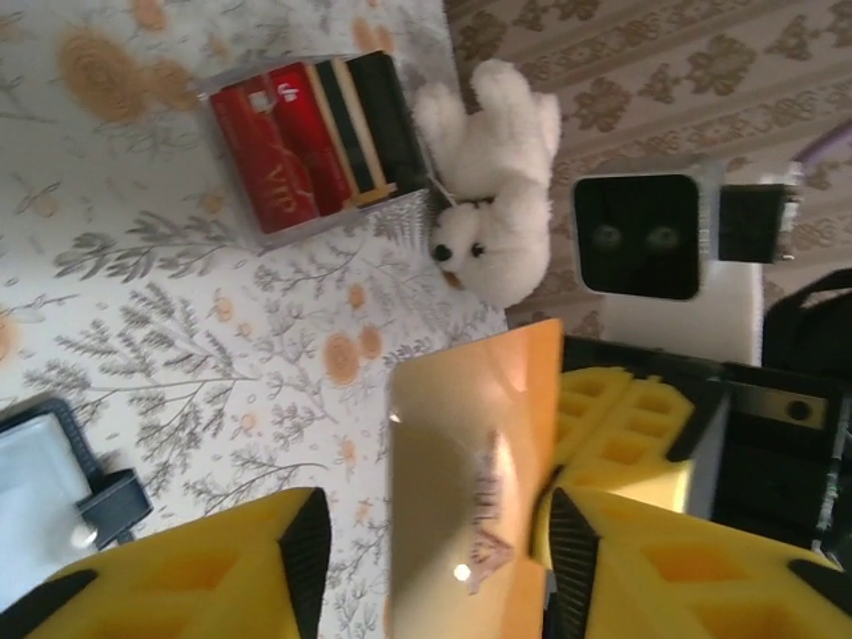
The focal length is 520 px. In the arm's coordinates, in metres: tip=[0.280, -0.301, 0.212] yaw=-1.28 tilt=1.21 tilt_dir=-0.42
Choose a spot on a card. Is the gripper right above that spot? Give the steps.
Card: pixel (466, 493)
Where the gripper would land: (440, 510)
Error right in the picture ~ 0.002 m
Error up in the picture ~ 0.003 m
Picture right, in the arm's axes = (cos(yaw), sin(yaw)) = (cos(-1.28), sin(-1.28)) = (0.287, -0.958)
Picture up, in the arm's axes = (-sin(yaw), cos(yaw)) = (0.958, 0.287)
Move = error right * picture right + error up * picture up = 0.002 * (0.287, -0.958) + 0.003 * (0.958, 0.287) = (0.003, -0.001) m
New position = tip + move = (0.280, -0.301) + (0.003, -0.001) = (0.283, -0.302) m
Distance to move = sqrt(0.003**2 + (-0.001)**2) = 0.003 m
Lined up (within 0.02 m)? 0.003 < 0.02, so yes
